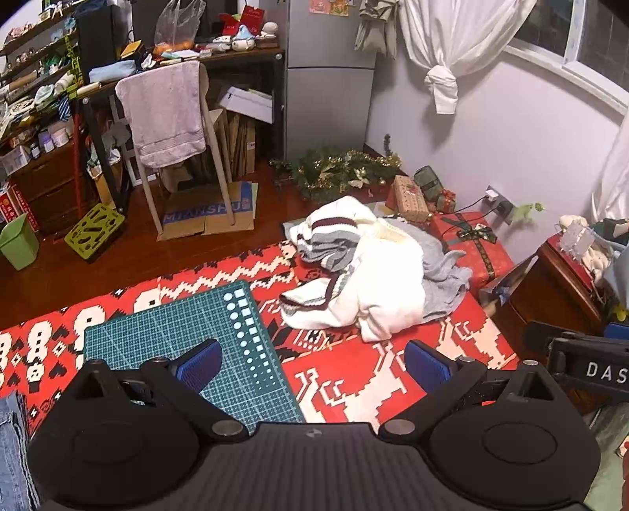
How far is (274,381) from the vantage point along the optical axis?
1.167ft

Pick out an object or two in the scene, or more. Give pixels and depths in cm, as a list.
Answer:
- grey garment (444, 275): 43.6 cm
- green cutting mat (189, 334): 39.2 cm
- towel (165, 114): 81.5 cm
- crumpled white sweater (377, 283): 36.6 cm
- red patterned rug (346, 377): 36.5 cm

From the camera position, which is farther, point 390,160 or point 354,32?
point 390,160

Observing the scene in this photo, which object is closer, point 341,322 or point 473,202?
point 341,322

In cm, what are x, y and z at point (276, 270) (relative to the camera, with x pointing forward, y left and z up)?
(48.4, 6.2, 0.6)

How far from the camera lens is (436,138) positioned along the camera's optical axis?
125.1cm

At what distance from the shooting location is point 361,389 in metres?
0.354

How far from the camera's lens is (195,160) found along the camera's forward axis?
1.438 m

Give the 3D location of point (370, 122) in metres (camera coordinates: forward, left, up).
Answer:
(1.641, -0.354, 0.952)

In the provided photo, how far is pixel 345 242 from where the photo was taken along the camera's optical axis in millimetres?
456

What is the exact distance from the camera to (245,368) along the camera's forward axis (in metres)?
0.366

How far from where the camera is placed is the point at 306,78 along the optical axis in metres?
1.214

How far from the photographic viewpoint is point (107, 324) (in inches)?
15.18

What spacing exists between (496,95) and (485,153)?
27.2cm

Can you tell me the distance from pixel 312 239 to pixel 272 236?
2.749 ft

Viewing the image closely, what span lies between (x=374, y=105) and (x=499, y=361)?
5.376 ft

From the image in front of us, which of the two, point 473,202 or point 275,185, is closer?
point 473,202

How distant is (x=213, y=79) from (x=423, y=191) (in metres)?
1.201
